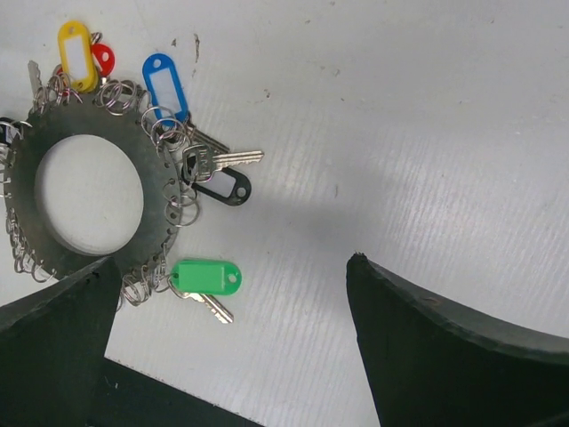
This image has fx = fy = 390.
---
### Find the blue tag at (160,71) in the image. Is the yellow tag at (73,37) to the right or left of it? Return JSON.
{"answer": "left"}

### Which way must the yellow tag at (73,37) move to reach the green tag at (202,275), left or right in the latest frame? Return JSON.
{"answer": "right"}

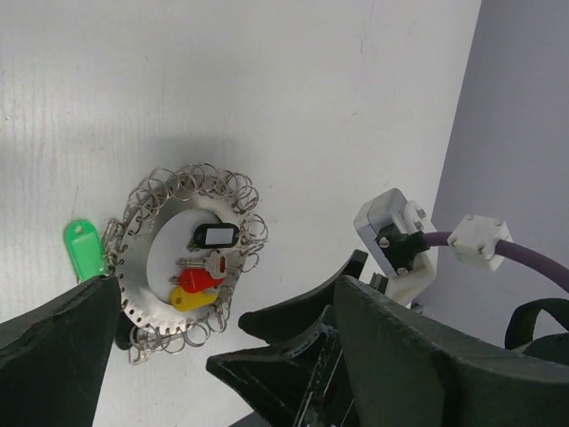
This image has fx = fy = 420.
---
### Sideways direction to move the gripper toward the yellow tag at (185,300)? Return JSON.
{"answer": "left"}

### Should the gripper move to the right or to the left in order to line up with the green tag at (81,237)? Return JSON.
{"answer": "left"}

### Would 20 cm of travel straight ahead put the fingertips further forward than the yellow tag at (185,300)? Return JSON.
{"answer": true}

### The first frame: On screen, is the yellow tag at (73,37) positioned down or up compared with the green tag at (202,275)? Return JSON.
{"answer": "up"}

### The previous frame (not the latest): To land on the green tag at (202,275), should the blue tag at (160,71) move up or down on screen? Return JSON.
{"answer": "down"}

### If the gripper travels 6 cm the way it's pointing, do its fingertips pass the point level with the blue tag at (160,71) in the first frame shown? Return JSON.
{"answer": false}

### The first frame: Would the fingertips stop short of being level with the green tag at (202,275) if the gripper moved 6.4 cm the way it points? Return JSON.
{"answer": false}

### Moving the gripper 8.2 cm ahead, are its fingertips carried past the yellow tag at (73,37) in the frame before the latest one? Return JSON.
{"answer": false}

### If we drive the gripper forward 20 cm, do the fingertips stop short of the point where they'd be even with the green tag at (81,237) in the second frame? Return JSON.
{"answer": false}

